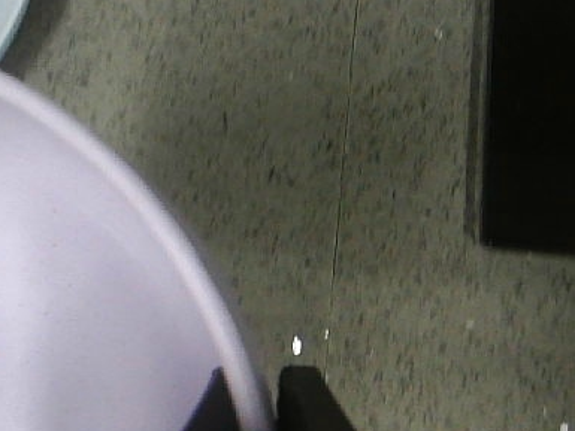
| depth at pixel [492, 313] (centimeters) | 29.0 |
| pixel [205, 11]/pixel [120, 346] closer to camera | pixel [120, 346] |
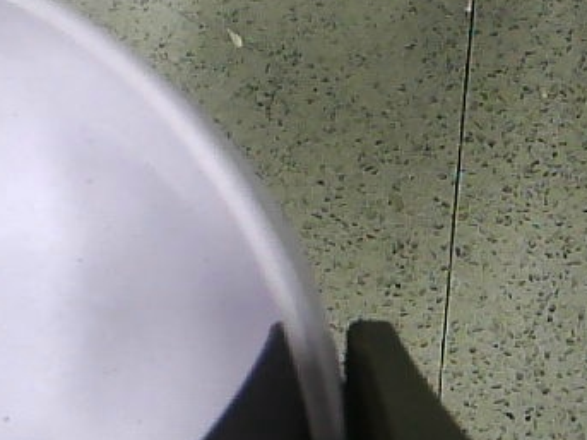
| depth at pixel [497, 0] (centimeters) | 32.9 |
| pixel [303, 274]/pixel [79, 391] closer to camera | pixel [303, 274] |
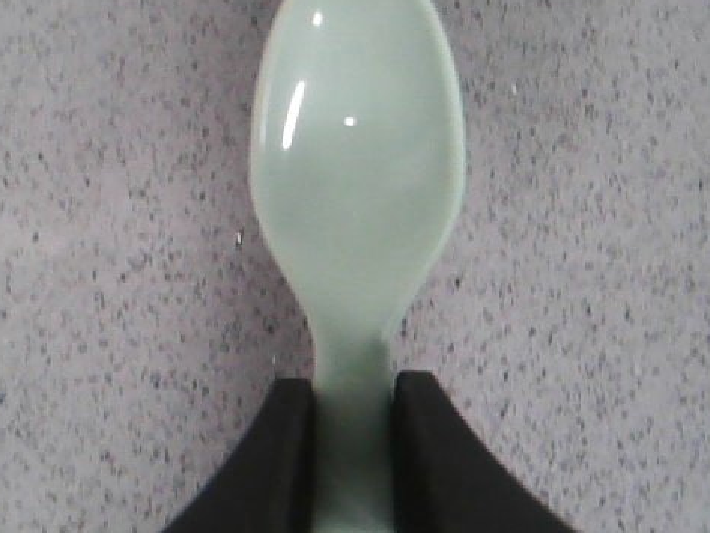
| depth at pixel [608, 207] (centimeters) | 25.4 |
| the spoon at [358, 166]/pixel [83, 243] closer to camera | spoon at [358, 166] |
